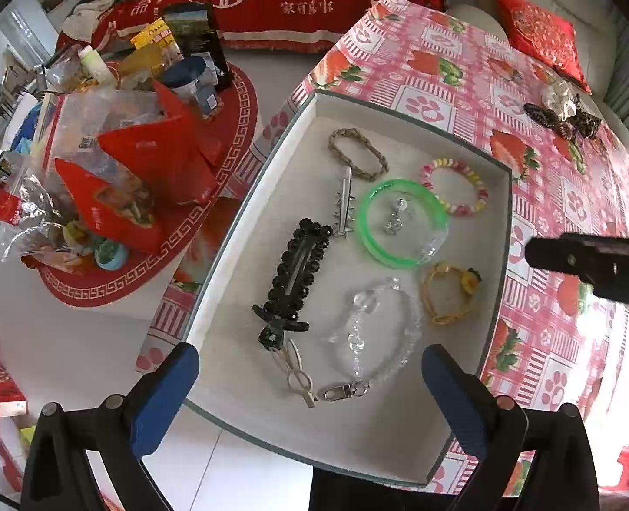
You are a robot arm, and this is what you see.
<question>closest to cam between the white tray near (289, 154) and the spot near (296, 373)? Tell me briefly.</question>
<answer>The spot near (296, 373), I think.</answer>
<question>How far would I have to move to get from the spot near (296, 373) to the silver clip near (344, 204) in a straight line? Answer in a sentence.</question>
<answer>My estimate is 140 mm.</answer>
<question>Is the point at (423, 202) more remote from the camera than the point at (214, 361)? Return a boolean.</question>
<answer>True</answer>
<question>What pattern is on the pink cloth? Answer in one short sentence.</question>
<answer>The pink cloth is printed with strawberries and paw prints.</answer>
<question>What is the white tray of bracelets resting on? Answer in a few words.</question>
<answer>A table with a patterned cover</answer>
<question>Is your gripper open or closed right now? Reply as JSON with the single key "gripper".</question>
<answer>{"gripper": "open"}</answer>
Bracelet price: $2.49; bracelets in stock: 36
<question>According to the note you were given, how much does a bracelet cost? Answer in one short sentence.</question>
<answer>A bracelet costs $2.49.</answer>
